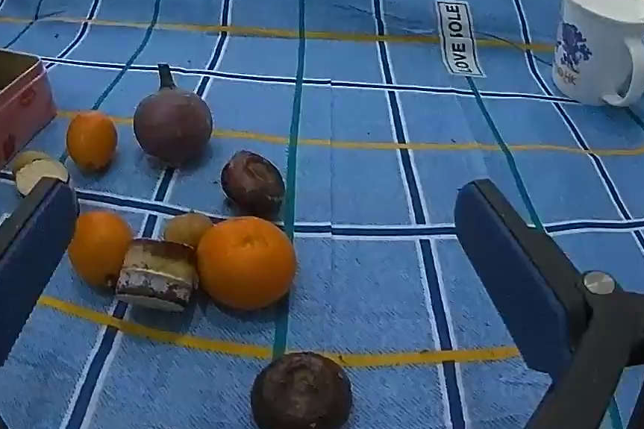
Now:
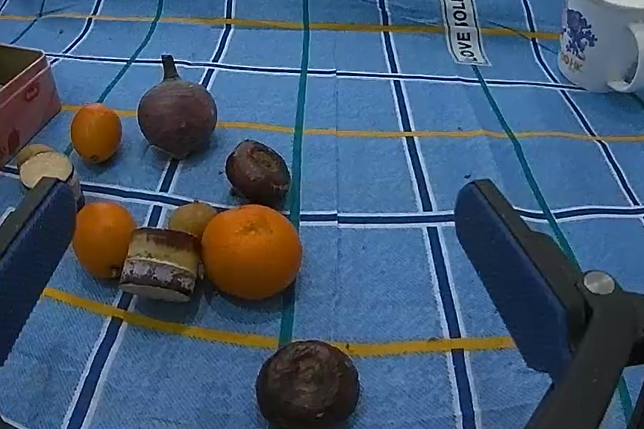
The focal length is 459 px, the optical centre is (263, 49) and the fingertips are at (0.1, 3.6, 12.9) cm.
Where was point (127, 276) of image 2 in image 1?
[123, 286]
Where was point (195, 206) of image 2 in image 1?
[190, 216]
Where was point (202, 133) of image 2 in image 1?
[198, 143]
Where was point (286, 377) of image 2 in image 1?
[281, 387]
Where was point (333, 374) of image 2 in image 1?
[327, 384]
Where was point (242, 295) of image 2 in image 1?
[236, 305]
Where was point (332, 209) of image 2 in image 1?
[326, 220]
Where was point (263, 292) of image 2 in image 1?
[258, 303]
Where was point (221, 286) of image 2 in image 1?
[216, 297]
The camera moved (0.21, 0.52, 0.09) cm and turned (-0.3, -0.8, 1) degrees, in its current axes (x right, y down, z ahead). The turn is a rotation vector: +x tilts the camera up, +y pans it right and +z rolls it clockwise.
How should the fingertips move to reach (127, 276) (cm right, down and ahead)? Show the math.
Same point in image 1: (123, 286)
Lens distortion: too large to triangulate
Depth by eye: about 17.5 cm
Right of the camera: about -5.9 cm
Down from the camera: about 9.8 cm
Offset = (right, down, depth) - fingertips = (-5.9, 9.8, 17.5) - (0.1, 3.6, 12.9) = (-6.0, 6.2, 4.6) cm
Would closing now pinch that exact spot? no
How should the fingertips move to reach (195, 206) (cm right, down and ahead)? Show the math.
Same point in image 1: (190, 216)
Lens distortion: small
Corrected for the turn = (190, 216) rotated by (0.3, 0.8, -1) degrees = (200, 214)
Disparity in y = 214 - 206 = 8 px, too small to triangulate
Depth by eye: about 22.3 cm
Right of the camera: about -3.5 cm
Down from the camera: about 8.0 cm
Offset = (right, down, depth) - fingertips = (-3.5, 8.0, 22.3) - (0.1, 3.6, 12.9) = (-3.6, 4.4, 9.4) cm
Would closing now pinch that exact spot? no
